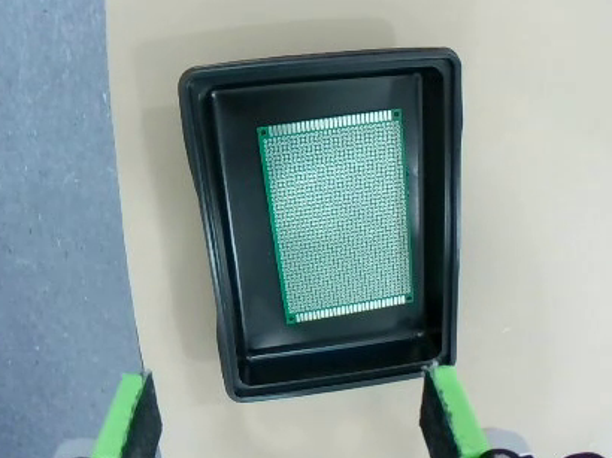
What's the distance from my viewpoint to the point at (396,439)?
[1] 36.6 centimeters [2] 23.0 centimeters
1
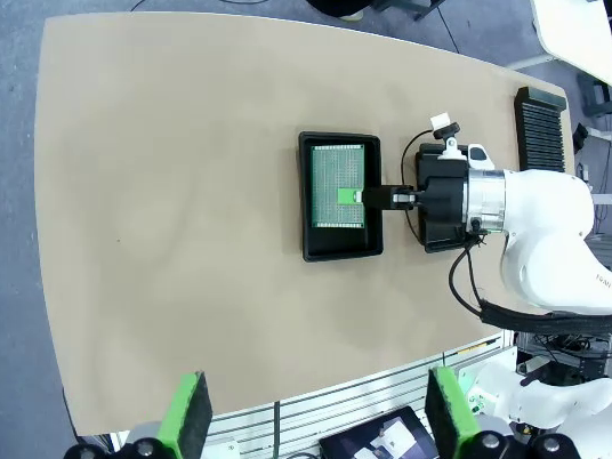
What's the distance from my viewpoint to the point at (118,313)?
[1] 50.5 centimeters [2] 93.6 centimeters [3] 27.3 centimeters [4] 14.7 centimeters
1
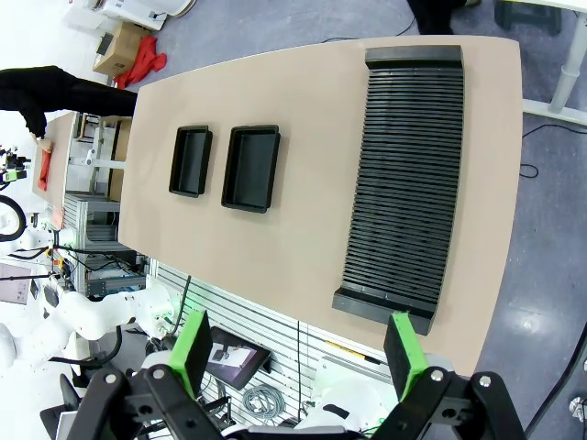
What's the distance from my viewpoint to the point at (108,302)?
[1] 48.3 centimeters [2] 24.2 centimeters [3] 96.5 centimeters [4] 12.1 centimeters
3
